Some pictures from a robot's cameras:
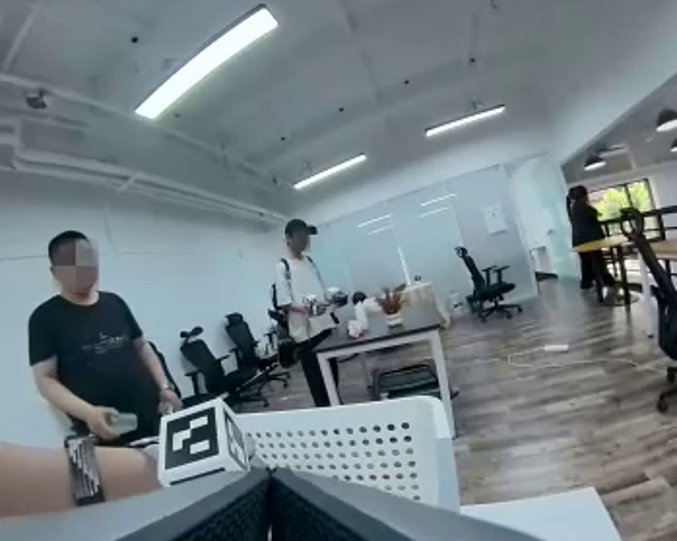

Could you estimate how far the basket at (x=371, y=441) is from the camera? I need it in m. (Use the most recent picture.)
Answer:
Approx. 0.28 m
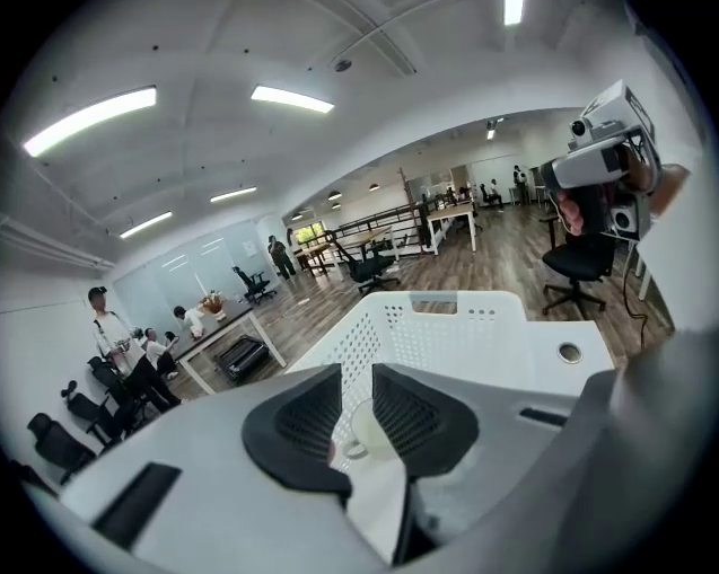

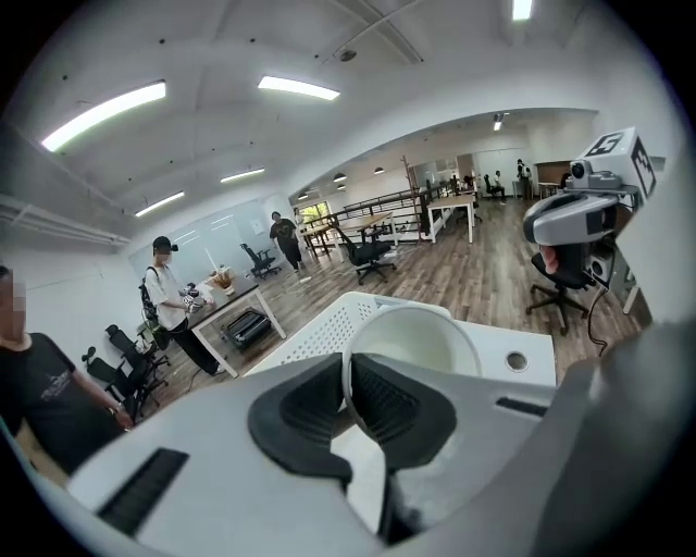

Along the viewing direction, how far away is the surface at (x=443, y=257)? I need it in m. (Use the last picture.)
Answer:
Approx. 2.44 m
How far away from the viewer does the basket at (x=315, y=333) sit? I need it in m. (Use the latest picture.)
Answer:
Approx. 0.35 m
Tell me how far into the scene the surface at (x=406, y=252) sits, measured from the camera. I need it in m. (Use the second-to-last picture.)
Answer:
Approx. 3.60 m
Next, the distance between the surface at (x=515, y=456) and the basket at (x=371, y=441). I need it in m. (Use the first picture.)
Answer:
Approx. 1.62 m
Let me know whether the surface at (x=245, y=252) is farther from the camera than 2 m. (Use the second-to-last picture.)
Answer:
Yes
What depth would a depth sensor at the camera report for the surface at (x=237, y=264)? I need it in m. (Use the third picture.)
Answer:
Approx. 4.43 m
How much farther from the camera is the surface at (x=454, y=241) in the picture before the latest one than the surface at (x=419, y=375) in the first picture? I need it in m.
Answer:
1.02 m
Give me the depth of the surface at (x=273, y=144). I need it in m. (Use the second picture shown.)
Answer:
Approx. 3.14 m
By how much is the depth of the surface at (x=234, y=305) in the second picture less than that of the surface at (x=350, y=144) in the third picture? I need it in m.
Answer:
1.53 m
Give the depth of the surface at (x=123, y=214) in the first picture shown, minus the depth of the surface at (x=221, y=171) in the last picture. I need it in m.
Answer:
-0.95 m
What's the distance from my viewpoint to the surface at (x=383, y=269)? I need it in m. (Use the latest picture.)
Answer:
Approx. 2.71 m
